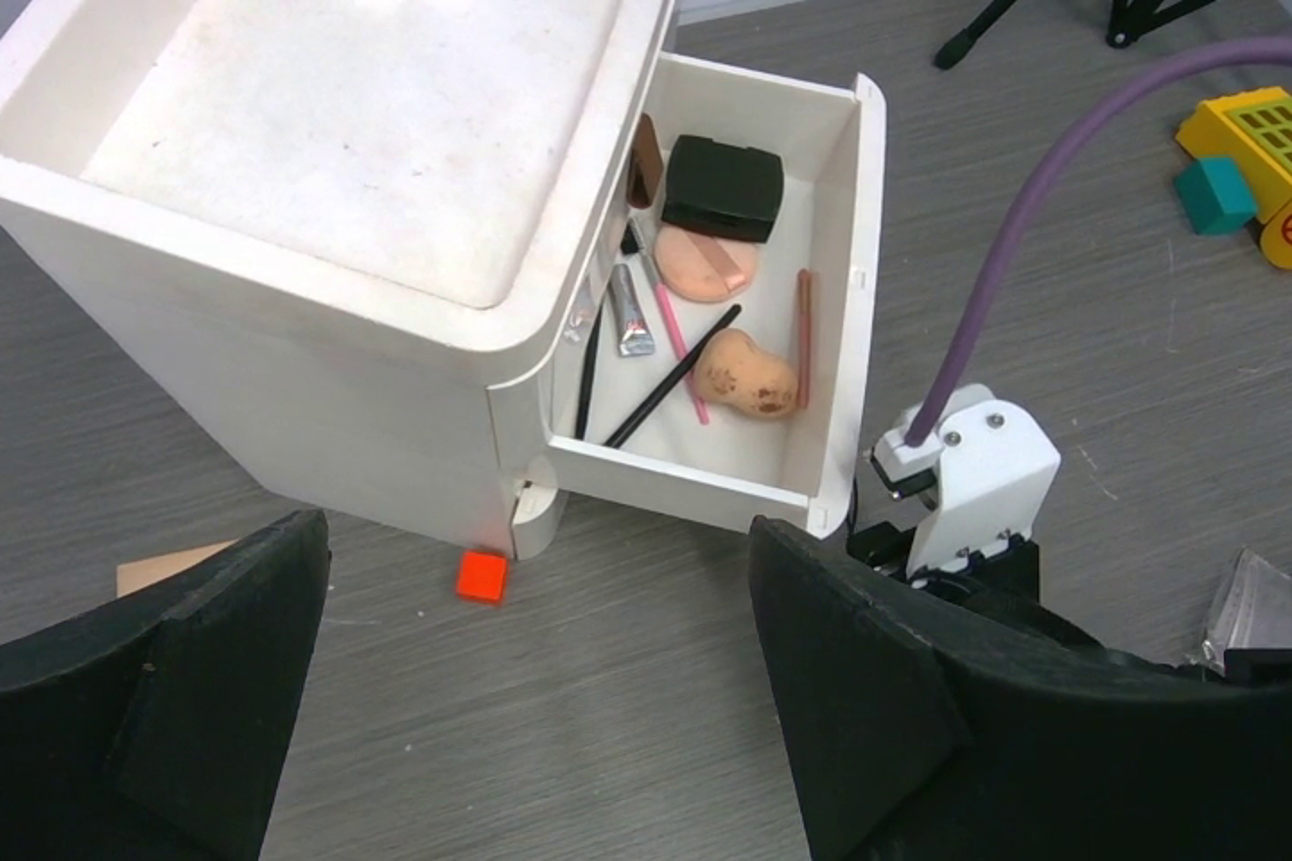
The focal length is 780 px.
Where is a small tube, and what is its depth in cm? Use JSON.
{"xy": [636, 341], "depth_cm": 42.0}
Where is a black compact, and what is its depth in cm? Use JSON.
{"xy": [725, 180], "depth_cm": 43.6}
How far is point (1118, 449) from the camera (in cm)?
49.1
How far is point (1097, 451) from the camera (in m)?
0.491
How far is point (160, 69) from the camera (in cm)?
29.5
